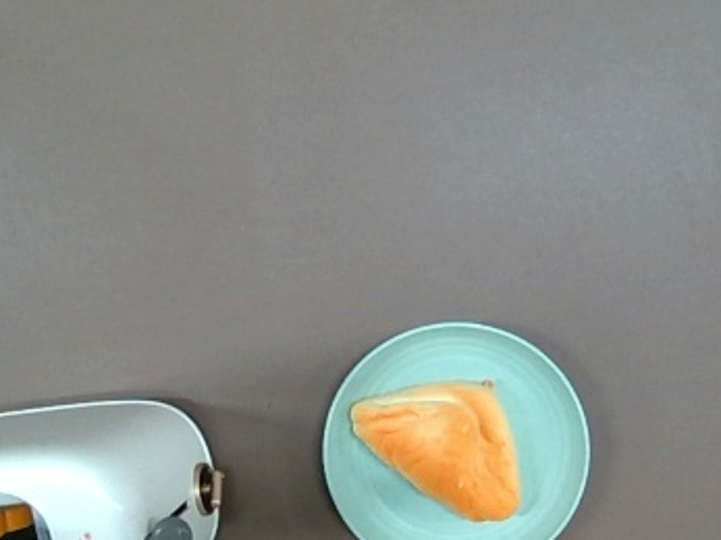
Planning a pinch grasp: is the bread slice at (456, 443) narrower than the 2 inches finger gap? No
